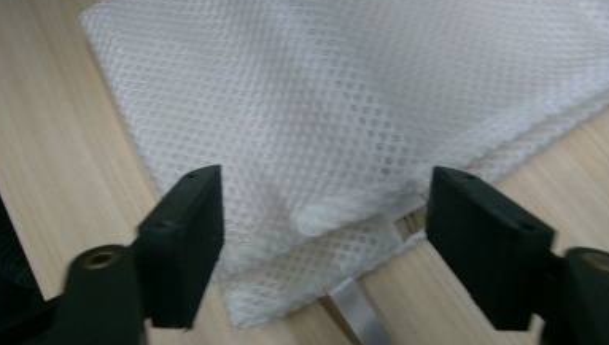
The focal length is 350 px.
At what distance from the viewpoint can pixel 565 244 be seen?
0.13m

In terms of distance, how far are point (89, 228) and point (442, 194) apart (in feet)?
0.46

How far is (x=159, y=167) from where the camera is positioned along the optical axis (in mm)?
145

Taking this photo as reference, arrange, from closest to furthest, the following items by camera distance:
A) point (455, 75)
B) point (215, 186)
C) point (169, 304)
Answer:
point (169, 304)
point (215, 186)
point (455, 75)

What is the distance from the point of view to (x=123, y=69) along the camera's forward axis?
0.516ft

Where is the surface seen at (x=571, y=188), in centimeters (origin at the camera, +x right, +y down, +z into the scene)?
(10.4, 0.6, 13.6)

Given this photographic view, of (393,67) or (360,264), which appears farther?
(393,67)

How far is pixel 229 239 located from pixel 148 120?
0.07 metres

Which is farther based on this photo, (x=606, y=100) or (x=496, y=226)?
(x=606, y=100)

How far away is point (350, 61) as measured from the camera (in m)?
0.15

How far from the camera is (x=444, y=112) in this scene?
0.14 m

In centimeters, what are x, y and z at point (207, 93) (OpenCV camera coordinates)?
(-4.3, -3.6, 15.3)

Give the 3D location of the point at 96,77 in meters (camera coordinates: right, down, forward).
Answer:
(-0.099, -0.045, 0.160)

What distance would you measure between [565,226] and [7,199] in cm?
23.2

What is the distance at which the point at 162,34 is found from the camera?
0.526 ft

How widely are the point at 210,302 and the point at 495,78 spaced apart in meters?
0.15

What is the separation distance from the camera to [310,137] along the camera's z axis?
140 mm

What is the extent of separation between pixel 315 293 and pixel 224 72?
0.334 ft

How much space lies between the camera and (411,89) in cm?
14.6

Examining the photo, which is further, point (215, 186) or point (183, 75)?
point (183, 75)

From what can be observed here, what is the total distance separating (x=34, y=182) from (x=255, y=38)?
118 millimetres

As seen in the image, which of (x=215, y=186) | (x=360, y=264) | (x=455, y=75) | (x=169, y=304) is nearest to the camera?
(x=169, y=304)

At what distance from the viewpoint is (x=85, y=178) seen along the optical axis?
14.9 centimetres
